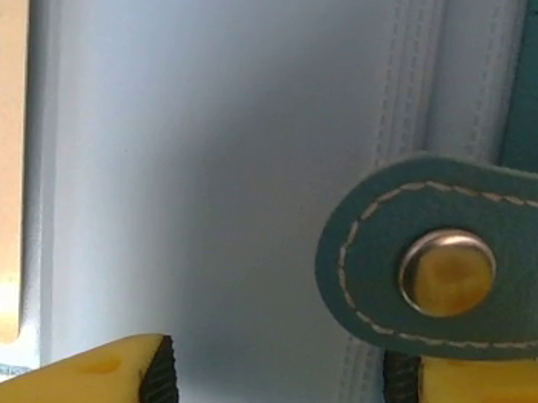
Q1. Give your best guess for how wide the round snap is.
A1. About 0.4 inches.

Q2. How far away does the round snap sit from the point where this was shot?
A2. About 2.6 inches.

